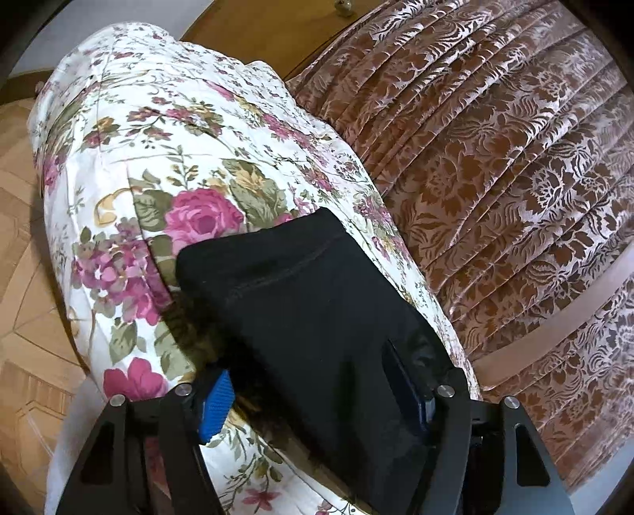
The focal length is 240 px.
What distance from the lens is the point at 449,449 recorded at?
45mm

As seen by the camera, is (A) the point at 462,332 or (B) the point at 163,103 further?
(A) the point at 462,332

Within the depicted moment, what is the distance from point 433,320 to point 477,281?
0.25m

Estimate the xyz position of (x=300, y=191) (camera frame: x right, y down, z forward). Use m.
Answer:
(-0.017, -0.102, 0.284)

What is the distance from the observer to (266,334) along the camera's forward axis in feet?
0.36

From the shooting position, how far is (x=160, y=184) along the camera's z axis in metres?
0.12

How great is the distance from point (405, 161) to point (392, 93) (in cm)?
18.7

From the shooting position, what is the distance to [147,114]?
12.2cm

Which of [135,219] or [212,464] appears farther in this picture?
[135,219]

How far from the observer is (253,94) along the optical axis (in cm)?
36.2

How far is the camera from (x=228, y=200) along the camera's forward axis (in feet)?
0.51

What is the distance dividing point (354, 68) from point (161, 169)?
25.31 inches

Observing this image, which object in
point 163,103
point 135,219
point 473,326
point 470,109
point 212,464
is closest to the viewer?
point 212,464

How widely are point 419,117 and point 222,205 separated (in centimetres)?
56.8

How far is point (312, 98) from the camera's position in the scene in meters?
0.57

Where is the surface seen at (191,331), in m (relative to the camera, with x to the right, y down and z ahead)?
(-0.060, 0.027, 0.107)

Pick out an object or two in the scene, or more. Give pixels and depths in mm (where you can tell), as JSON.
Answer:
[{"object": "black pants", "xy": [300, 300]}, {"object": "floral quilt", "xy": [166, 166], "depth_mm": 122}]

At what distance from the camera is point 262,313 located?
116 mm
